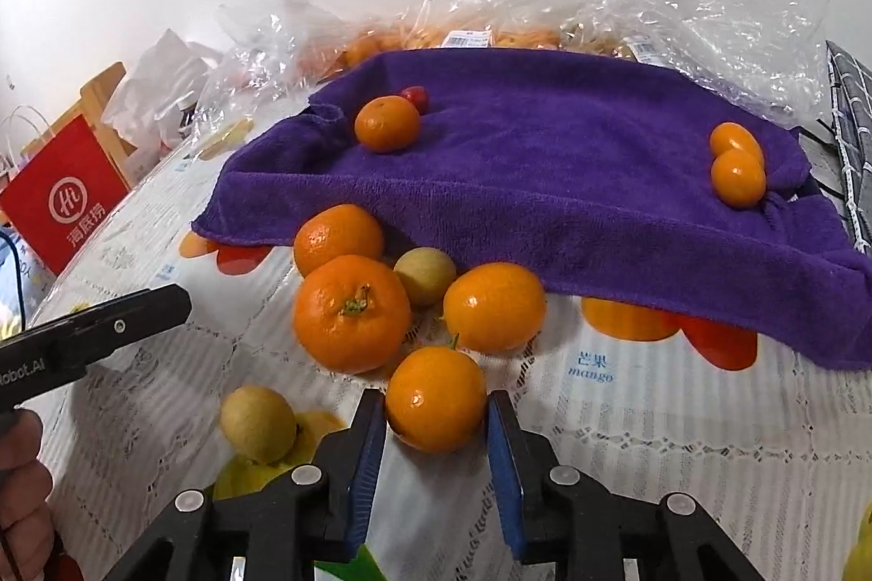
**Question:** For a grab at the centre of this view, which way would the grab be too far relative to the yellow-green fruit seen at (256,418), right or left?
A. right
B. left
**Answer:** A

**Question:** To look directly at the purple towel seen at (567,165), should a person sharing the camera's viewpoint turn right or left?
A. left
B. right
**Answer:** B

